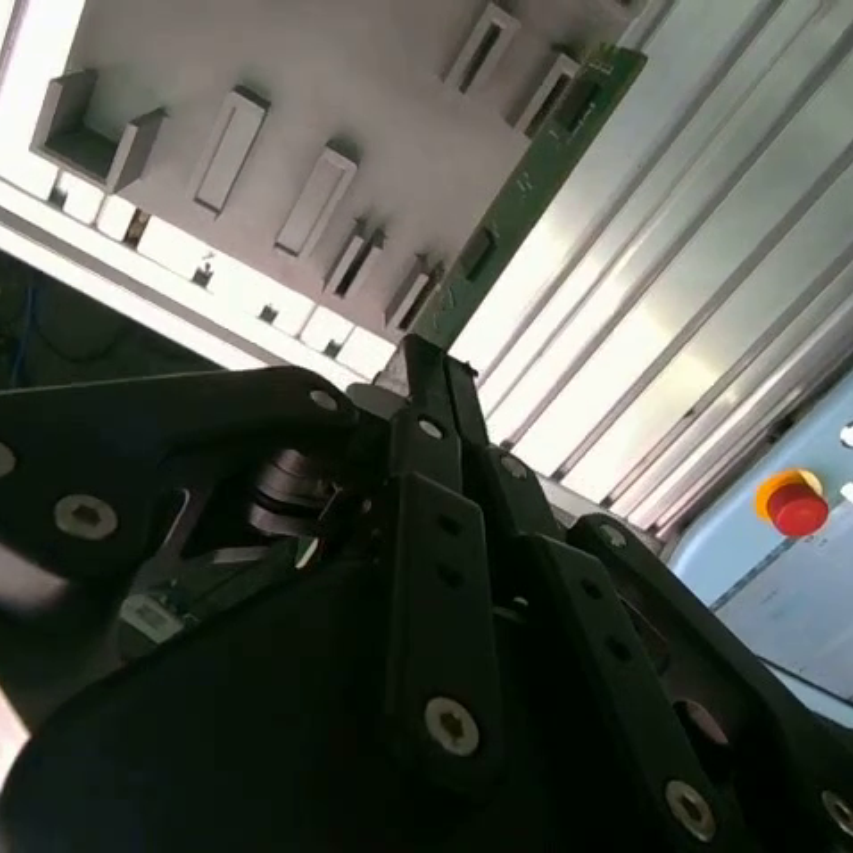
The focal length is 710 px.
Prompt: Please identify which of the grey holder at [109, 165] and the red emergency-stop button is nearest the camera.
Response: the grey holder

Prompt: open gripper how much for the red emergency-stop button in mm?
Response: approximately 30 mm

